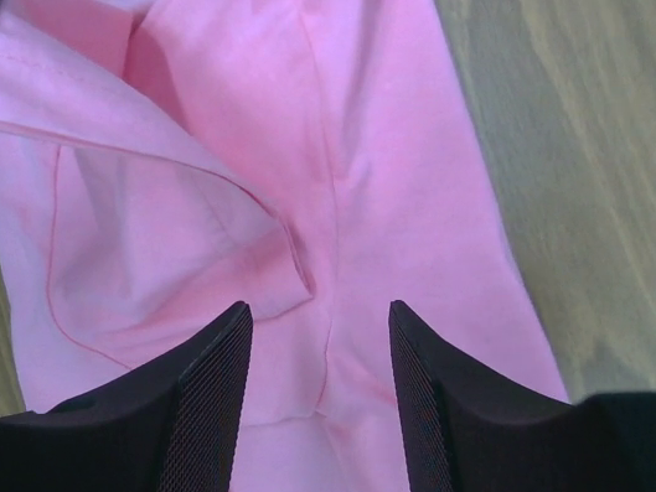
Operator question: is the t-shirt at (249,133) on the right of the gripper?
No

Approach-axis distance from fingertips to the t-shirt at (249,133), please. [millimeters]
94 millimeters forward.

